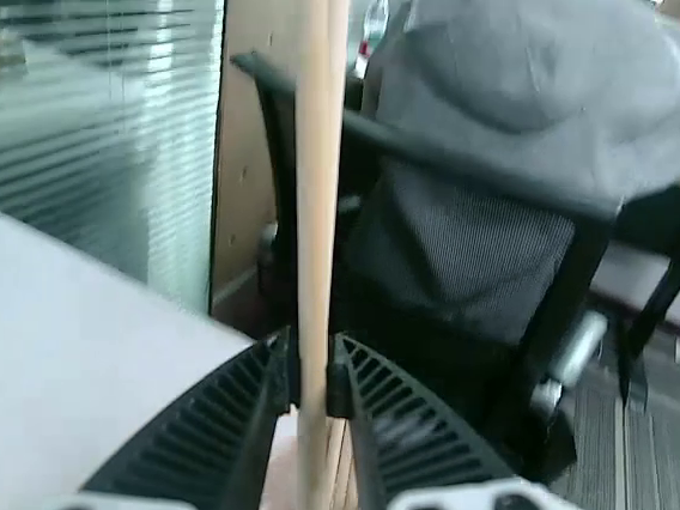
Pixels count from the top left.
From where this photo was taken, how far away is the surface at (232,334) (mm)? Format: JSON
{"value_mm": 533}
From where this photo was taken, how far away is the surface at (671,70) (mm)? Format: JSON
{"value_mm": 626}
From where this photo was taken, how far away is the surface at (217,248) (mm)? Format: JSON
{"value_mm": 1243}
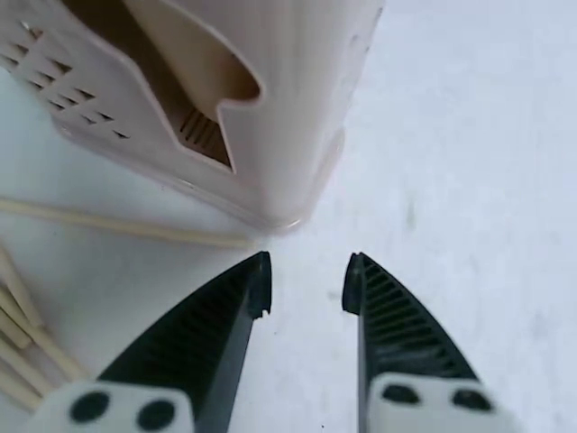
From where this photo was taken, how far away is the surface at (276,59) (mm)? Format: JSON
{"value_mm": 78}
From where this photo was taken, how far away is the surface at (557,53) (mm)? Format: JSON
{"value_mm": 247}
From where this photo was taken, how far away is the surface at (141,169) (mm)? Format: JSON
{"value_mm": 209}
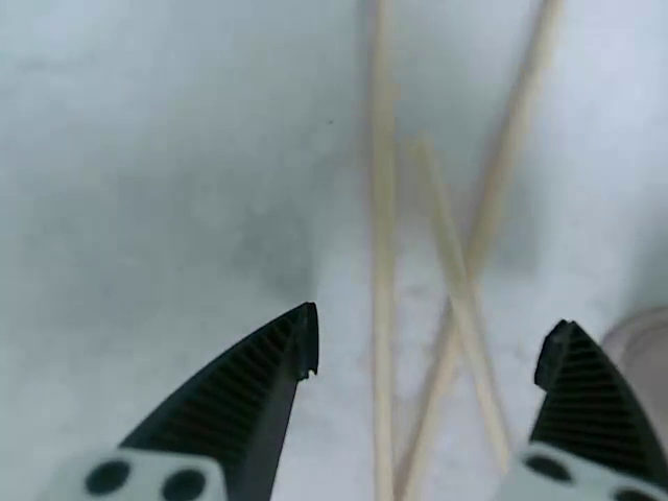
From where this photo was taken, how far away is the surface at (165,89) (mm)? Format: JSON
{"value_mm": 125}
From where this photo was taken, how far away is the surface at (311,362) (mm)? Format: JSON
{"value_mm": 128}
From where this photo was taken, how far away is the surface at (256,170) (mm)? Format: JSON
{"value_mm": 132}
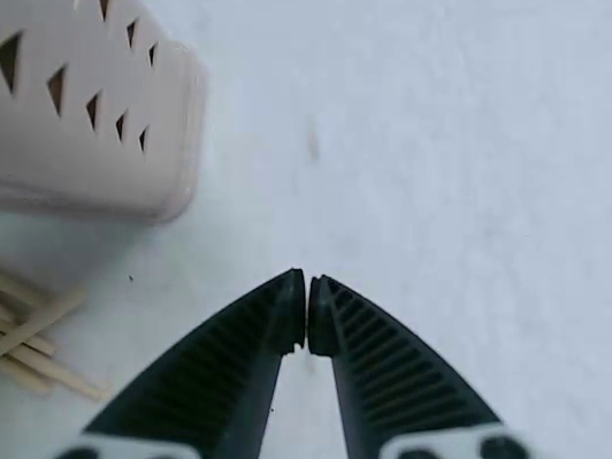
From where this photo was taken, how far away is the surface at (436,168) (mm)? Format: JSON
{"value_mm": 210}
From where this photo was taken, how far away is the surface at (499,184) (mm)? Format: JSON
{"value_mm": 207}
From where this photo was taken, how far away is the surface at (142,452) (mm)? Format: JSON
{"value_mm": 77}
